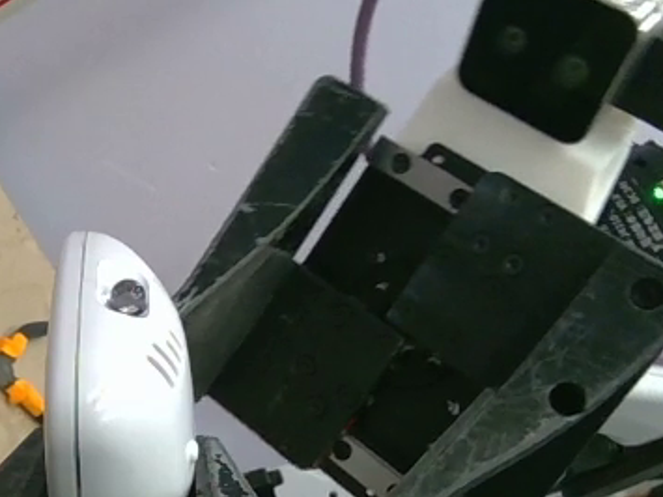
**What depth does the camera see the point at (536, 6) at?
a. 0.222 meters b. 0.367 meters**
a. 0.222 meters

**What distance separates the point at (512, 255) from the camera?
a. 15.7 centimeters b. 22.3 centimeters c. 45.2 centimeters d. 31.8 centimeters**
b. 22.3 centimeters

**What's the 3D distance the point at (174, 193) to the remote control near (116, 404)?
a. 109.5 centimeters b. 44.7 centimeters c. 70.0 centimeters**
c. 70.0 centimeters

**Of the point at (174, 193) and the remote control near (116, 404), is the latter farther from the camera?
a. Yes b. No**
b. No

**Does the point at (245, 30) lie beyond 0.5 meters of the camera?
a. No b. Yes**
b. Yes

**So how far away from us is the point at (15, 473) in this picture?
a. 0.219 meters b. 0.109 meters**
b. 0.109 meters

